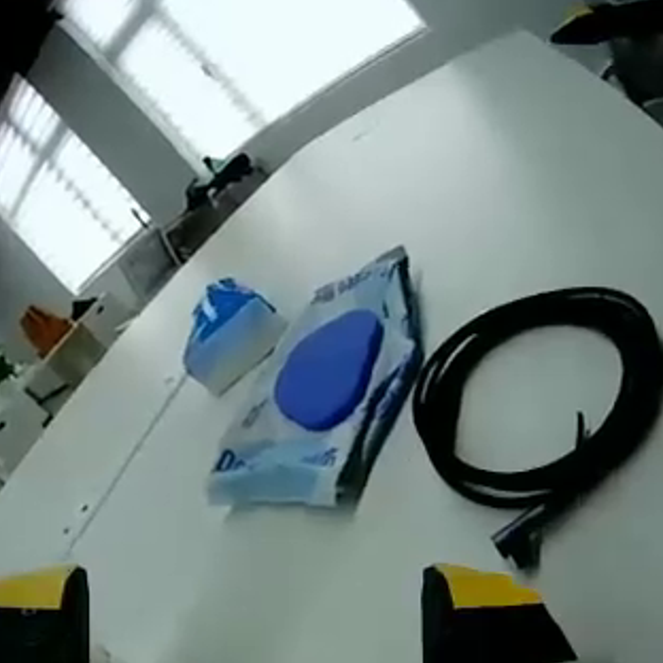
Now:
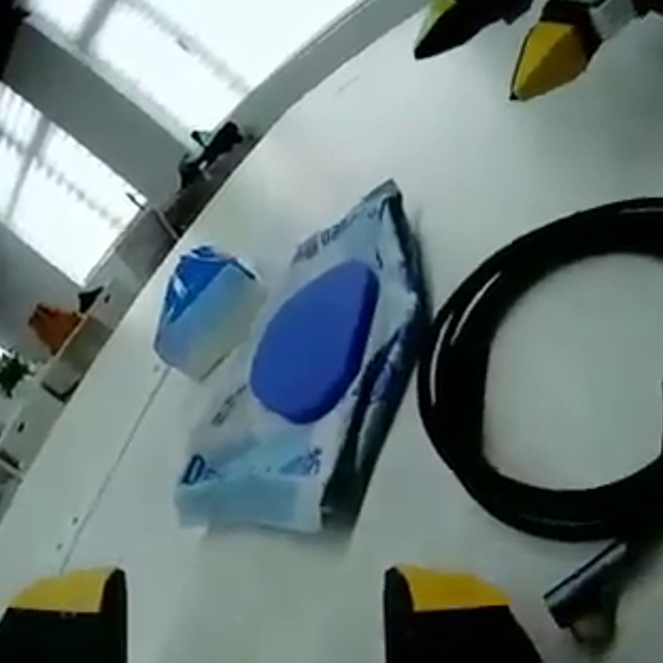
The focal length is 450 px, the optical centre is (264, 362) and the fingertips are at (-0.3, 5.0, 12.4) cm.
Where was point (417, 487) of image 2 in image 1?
[407, 477]
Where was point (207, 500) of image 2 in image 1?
[237, 483]
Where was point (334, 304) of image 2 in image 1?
[347, 343]
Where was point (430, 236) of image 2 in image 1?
[427, 294]
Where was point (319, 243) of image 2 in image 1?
[336, 290]
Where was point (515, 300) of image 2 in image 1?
[486, 353]
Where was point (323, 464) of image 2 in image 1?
[337, 459]
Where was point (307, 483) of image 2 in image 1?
[325, 471]
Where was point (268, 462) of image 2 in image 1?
[290, 456]
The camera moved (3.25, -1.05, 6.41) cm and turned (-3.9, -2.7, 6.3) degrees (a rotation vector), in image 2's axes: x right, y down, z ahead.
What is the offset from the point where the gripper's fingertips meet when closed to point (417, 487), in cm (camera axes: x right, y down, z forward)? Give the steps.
In image 1: (407, 477)
Lens distortion: noticeable, but triangulation still works here
Corrected for the turn = (407, 477) rotated by (3.9, 2.7, -6.3) degrees = (439, 429)
Disparity in y = 429 - 487 = -58 px
Pixels from centre = 429 - 362 = 67 px
Depth = (focal length * move down - pixels from centre * move ahead) / disparity = (450 * (-1.05) - 67 * 6.41) / (-58) = (-472.5 - 429.47) / (-58) = -901.97 / (-58) = 15.6 cm
Right of the camera: about 5.7 cm
Down from the camera: about 4.6 cm
Offset = (right, down, depth) - fingertips = (5.7, 4.6, 15.6) - (-0.3, 5.0, 12.4) = (6.0, -0.4, 3.2) cm
Between the fingers? no
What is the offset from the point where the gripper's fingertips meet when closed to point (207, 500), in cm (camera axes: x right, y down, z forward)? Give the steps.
In image 1: (237, 483)
Lens distortion: small
Corrected for the turn = (237, 483) rotated by (3.9, 2.7, -6.3) degrees = (270, 452)
Disparity in x = 270 - 207 = 63 px
Pixels from centre = 270 - 264 = 6 px
Depth = (focal length * move right - pixels from centre * move ahead) / disparity = (450 * 3.25 - 6 * 6.41) / 63 = (1462.5 - 38.46) / 63 = 1424.04 / 63 = 22.6 cm
Right of the camera: about -3.0 cm
Down from the camera: about 7.1 cm
Offset = (right, down, depth) - fingertips = (-3.0, 7.1, 22.6) - (-0.3, 5.0, 12.4) = (-2.7, 2.1, 10.2) cm
Between the fingers? no
